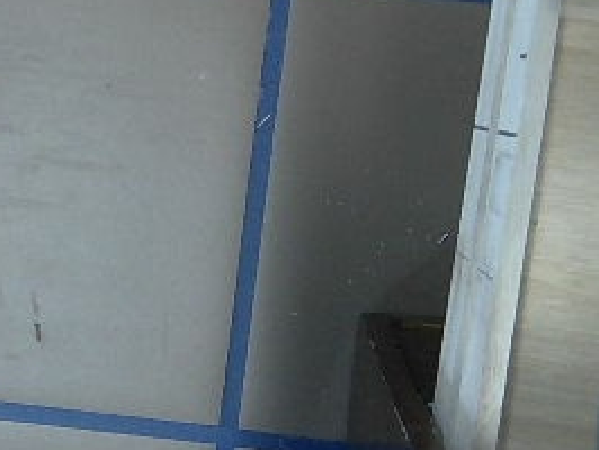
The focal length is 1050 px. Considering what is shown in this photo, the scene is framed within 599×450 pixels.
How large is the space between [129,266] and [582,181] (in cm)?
22.9

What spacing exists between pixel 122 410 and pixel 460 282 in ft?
0.714

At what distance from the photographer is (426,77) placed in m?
0.515

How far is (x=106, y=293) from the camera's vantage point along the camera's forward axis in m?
0.529

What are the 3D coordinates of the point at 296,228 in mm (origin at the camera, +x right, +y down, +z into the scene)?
(-2, 2, 527)

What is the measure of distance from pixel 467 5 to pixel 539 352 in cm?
18.2

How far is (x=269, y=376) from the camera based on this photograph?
1.777 feet

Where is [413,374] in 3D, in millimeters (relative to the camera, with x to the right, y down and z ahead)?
(47, 63, 457)

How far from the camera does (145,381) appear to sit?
1.769 feet

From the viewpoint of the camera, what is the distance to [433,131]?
1.707 ft

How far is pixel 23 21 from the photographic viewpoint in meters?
0.498

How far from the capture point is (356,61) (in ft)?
1.677

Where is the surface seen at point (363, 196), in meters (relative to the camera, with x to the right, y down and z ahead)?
(0.031, -0.014, 0.525)

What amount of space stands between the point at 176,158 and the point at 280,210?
0.057 m

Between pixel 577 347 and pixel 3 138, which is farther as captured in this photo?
pixel 3 138

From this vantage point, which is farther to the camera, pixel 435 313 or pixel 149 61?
pixel 435 313

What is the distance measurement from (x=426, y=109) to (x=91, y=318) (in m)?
0.197

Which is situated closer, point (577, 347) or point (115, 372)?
point (577, 347)

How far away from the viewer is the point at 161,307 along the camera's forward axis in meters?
0.532

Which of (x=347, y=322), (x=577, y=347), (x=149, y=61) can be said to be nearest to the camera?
(x=577, y=347)

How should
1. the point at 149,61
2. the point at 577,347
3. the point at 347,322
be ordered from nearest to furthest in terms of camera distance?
1. the point at 577,347
2. the point at 149,61
3. the point at 347,322

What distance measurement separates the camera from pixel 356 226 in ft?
1.732

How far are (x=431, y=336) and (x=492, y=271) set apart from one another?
0.502 ft
